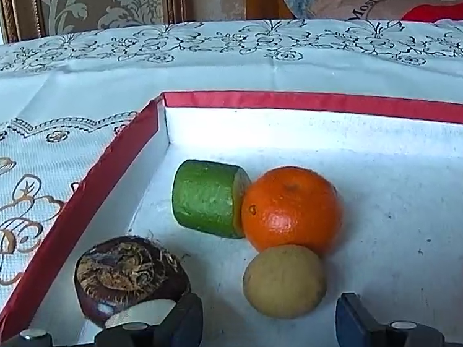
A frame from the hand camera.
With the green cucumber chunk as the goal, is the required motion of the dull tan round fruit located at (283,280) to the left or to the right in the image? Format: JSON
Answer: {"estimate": "left"}
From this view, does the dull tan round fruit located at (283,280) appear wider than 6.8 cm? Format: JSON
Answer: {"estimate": false}
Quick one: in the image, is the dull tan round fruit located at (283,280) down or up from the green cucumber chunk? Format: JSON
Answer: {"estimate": "down"}
